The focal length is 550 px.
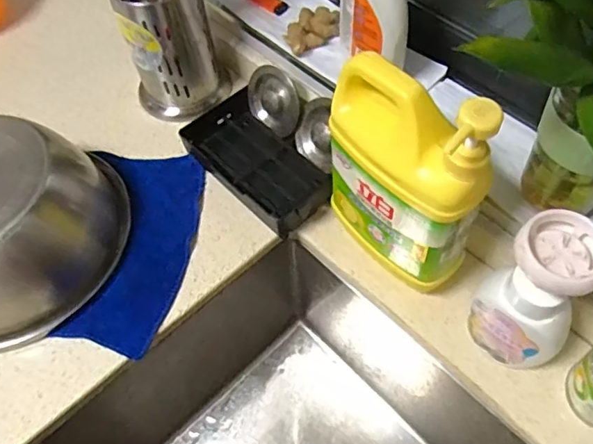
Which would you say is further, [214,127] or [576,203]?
[214,127]

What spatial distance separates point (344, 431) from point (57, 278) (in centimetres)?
39.1

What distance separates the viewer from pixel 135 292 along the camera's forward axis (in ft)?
1.92

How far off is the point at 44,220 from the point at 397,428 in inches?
18.87

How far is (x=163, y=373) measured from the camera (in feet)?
2.02

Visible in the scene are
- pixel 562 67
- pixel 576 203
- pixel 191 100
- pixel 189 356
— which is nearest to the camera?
pixel 562 67

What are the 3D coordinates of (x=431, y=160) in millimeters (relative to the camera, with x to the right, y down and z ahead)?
(103, -47, 416)

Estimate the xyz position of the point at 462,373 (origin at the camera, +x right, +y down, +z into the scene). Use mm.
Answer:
(156, 142, 516)

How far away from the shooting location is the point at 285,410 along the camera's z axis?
72.5 centimetres

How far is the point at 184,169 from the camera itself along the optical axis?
664mm

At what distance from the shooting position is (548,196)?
0.50 meters

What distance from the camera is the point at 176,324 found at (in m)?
0.57

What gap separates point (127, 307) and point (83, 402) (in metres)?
0.10

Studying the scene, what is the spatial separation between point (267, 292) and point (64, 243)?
0.24 m

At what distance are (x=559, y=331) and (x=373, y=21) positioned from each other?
0.34m

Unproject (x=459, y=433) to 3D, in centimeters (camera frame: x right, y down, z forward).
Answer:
(19.7, 25.5, 66.7)

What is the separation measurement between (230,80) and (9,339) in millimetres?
405

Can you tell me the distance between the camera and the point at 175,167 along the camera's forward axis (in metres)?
0.67

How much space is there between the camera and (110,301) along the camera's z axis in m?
0.58

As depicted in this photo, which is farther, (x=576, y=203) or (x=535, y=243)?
(x=576, y=203)

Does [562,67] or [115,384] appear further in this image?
[115,384]

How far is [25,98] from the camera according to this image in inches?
30.22

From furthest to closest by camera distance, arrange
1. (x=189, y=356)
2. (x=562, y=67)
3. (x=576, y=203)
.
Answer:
(x=189, y=356)
(x=576, y=203)
(x=562, y=67)
